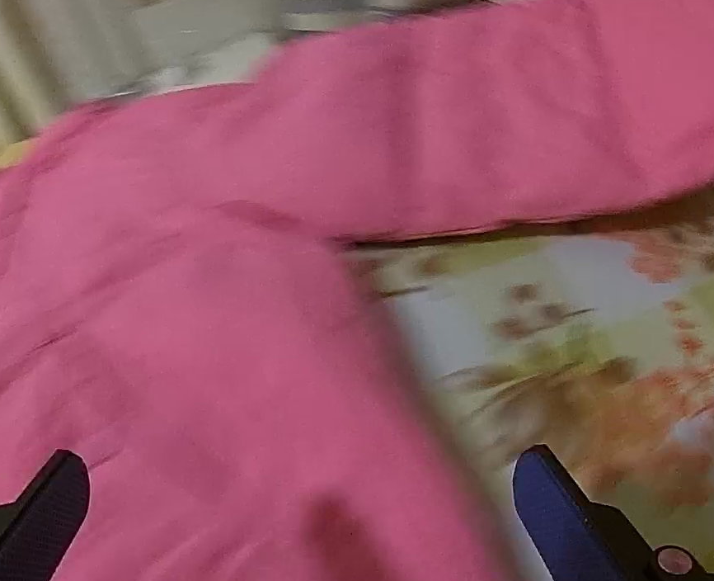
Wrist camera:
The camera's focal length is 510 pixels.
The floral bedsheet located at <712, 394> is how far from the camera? Around 18.4 centimetres.
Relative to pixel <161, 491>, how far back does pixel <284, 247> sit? Pixel <284, 247> is 8.2 centimetres farther back.
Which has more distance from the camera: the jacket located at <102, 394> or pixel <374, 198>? Pixel <374, 198>.
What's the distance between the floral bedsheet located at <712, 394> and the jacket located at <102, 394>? My estimate is 27.6 centimetres.
